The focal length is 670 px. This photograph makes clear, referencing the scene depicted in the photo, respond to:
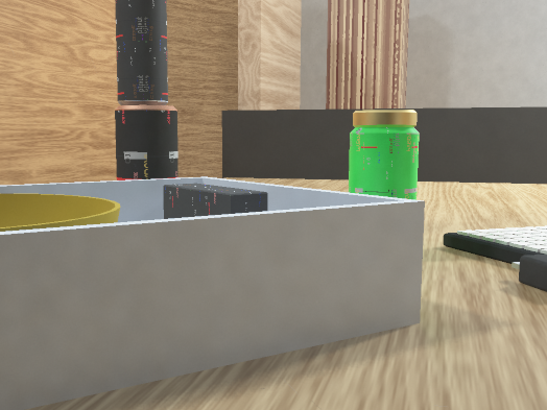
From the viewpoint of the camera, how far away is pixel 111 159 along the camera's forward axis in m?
1.504

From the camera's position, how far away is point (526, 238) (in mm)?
640

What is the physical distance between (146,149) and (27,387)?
43.2 cm

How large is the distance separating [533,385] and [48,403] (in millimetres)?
219

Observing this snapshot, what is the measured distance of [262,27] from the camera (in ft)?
6.725

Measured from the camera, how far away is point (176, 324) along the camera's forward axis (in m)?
0.312

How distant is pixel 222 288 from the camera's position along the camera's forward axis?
325 millimetres

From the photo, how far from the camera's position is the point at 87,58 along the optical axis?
4.560 ft

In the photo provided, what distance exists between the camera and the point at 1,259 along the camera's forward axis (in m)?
0.262

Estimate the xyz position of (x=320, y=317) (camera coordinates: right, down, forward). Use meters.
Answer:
(0.026, 0.062, 0.364)

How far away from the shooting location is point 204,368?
323 mm

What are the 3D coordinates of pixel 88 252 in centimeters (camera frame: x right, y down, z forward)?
(-8.0, 2.1, 28.3)
